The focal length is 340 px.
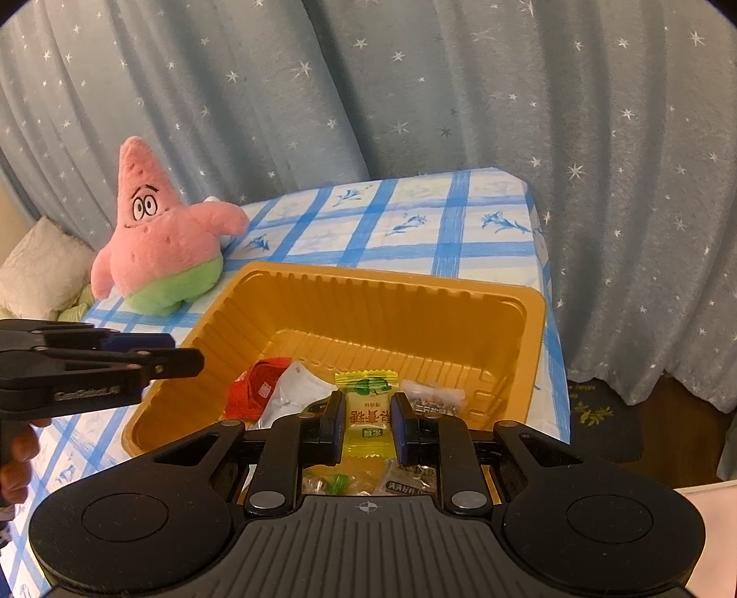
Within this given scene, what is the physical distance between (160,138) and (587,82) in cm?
86.9

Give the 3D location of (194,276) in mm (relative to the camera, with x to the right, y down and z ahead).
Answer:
(-226, -54, 409)

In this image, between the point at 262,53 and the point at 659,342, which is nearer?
the point at 262,53

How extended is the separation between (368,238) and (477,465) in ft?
1.269

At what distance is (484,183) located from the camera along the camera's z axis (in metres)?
0.455

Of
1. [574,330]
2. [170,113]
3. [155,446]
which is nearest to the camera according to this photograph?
[155,446]

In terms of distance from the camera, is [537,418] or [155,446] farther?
[155,446]

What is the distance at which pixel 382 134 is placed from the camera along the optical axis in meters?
0.571

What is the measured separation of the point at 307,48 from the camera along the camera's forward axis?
0.405m

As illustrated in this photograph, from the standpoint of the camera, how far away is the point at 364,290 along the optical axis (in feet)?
0.866

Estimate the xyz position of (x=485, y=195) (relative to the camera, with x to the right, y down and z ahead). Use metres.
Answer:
(0.161, -0.168, 0.433)

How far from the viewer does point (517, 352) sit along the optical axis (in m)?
0.189

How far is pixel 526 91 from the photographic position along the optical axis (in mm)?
400

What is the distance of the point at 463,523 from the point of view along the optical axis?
50 mm

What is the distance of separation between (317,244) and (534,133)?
388 millimetres

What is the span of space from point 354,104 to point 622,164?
1.637 ft

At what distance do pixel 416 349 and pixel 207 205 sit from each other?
339 millimetres

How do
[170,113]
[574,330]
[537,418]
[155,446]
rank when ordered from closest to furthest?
[537,418], [155,446], [170,113], [574,330]

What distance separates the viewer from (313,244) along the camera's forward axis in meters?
0.457

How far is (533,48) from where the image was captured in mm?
338

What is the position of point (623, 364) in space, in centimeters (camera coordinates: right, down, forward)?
(72.8, 13.1, 78.0)

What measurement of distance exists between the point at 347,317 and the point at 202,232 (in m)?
0.254

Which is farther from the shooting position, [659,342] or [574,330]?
[574,330]
